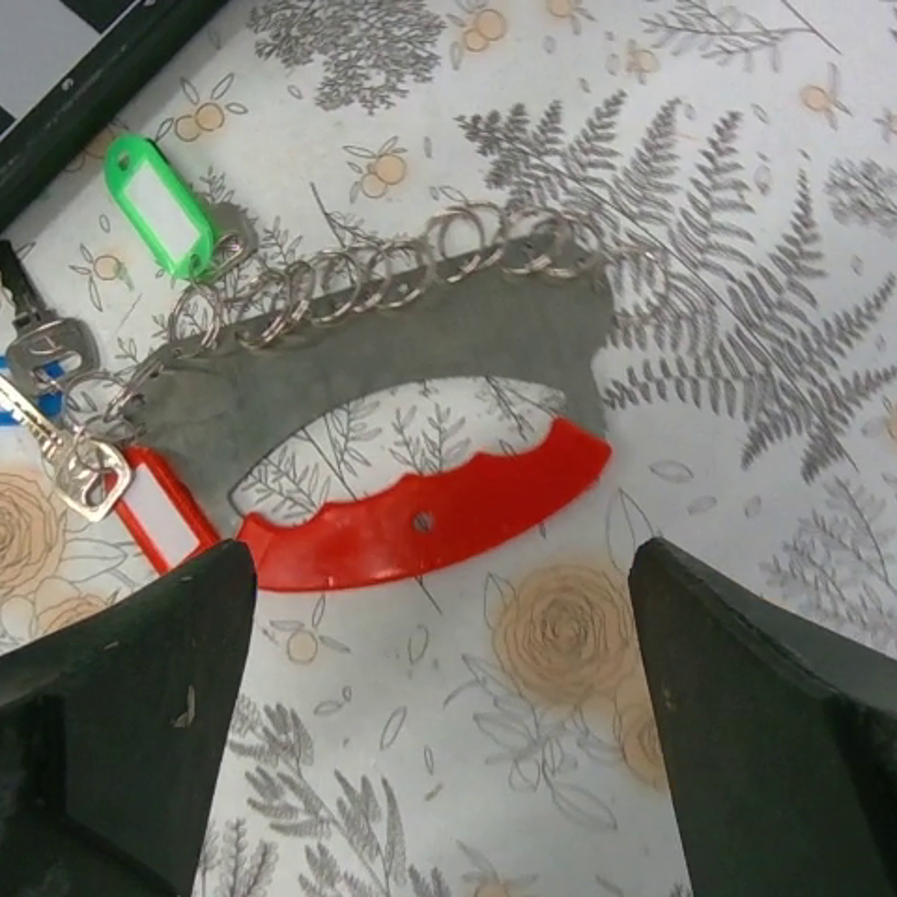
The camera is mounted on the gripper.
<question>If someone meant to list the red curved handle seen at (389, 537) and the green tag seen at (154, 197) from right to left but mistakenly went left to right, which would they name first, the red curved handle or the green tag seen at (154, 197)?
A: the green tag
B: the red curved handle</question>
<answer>A</answer>
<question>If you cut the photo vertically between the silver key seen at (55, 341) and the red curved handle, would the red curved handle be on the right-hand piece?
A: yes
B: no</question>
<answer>A</answer>
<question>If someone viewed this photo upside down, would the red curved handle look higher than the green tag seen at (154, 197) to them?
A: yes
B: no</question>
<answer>A</answer>
